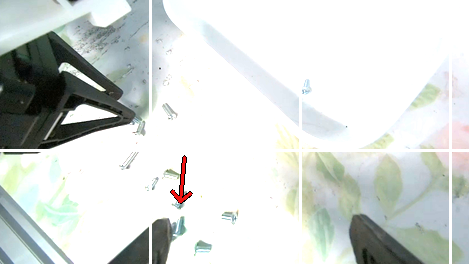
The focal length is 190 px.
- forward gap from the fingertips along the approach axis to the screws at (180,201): 8.2 cm.
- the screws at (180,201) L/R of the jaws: Left.
